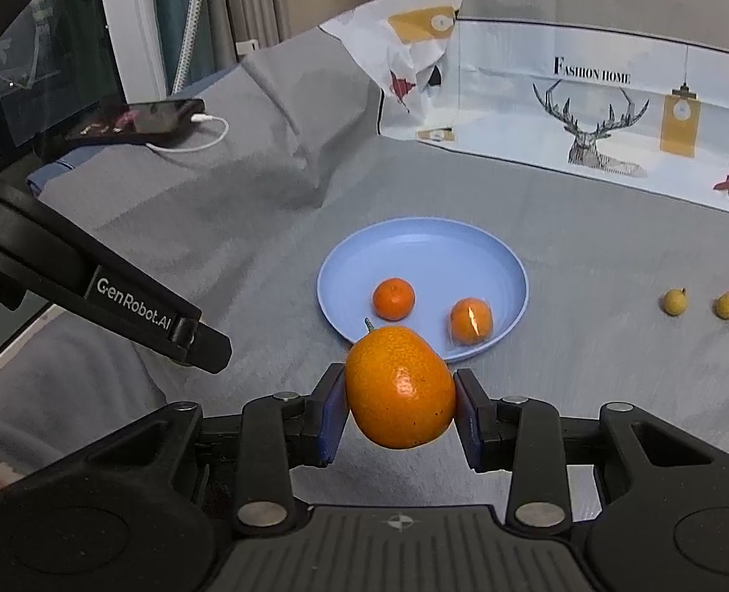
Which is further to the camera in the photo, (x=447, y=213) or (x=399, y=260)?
(x=447, y=213)

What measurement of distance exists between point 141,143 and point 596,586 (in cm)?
47.9

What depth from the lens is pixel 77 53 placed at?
125.0cm

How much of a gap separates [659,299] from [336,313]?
1.060 feet

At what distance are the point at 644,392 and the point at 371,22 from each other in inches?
24.83

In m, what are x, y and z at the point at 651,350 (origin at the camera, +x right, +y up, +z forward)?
(0.256, -0.054, 0.369)

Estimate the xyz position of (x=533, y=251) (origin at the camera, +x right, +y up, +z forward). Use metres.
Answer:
(0.184, 0.047, 0.492)

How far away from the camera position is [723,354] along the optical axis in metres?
0.348

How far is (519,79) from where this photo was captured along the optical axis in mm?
685

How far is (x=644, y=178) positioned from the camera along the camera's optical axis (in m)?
0.576

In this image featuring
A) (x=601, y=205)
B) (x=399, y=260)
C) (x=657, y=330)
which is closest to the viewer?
(x=657, y=330)

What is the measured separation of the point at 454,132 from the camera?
707 millimetres

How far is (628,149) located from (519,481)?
0.723 m

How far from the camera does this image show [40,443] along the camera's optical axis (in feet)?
0.919

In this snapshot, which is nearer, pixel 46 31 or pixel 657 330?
pixel 657 330

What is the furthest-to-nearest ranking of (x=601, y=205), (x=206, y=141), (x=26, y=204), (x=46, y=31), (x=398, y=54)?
(x=46, y=31) > (x=398, y=54) > (x=601, y=205) > (x=206, y=141) > (x=26, y=204)

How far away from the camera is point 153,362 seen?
0.376 m

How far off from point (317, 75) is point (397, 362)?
1.683ft

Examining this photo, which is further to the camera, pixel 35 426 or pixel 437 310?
pixel 437 310

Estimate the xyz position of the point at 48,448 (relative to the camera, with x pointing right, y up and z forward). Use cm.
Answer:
(-23.7, -11.6, 28.2)

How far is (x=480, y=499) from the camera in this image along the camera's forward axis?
0.301 metres

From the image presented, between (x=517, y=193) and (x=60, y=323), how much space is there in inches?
21.13

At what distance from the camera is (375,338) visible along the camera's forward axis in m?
0.136
